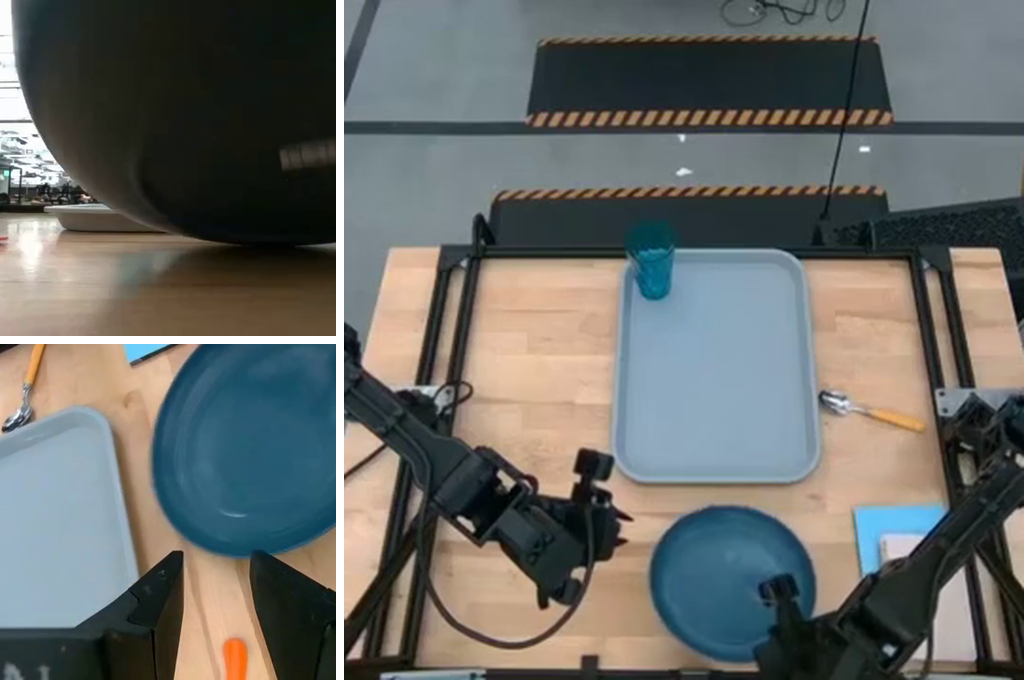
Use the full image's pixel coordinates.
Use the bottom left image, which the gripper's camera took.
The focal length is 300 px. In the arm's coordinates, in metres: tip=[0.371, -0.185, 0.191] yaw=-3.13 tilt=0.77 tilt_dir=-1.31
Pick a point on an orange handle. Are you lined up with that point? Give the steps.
Orange handle: pixel (234, 656)
Going straight down, the gripper lands at: (250, 611)
Gap right in the picture ~ -0.016 m
Gap up in the picture ~ -0.040 m
Picture right, in the arm's axes = (cos(yaw), sin(yaw)) = (cos(-3.13), sin(-3.13)) = (-1.000, -0.012)
Picture up, in the arm's axes = (-sin(yaw), cos(yaw)) = (0.012, -1.000)
Move = gap right * picture right + gap up * picture up = -0.016 * (-1.000, -0.012) + (-0.040) * (0.012, -1.000) = (0.016, 0.040) m
New position = tip + move = (0.371, -0.185) + (0.016, 0.040) = (0.387, -0.145) m
Distance to move = sqrt(0.016**2 + 0.040**2) = 0.043 m
Lined up (within 0.02 m)? 0.043 >= 0.02, so no
